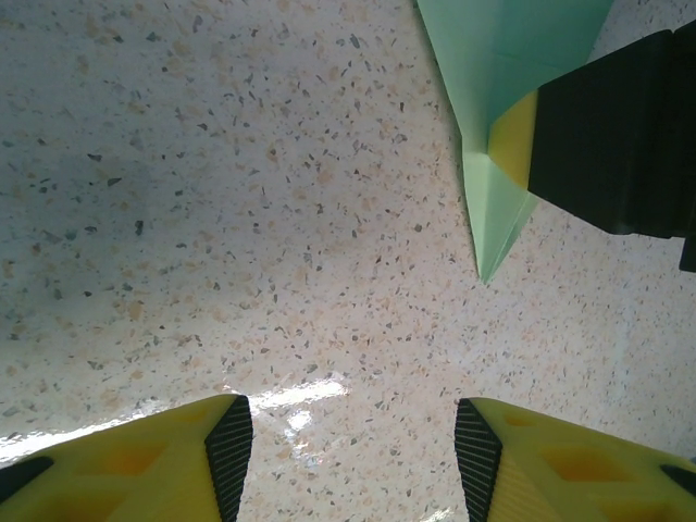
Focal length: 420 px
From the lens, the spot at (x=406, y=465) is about 18.9 cm away.
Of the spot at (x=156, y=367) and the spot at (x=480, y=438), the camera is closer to the spot at (x=480, y=438).
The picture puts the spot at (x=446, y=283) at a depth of 18.8 cm.
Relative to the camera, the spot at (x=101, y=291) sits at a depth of 12.0 cm.
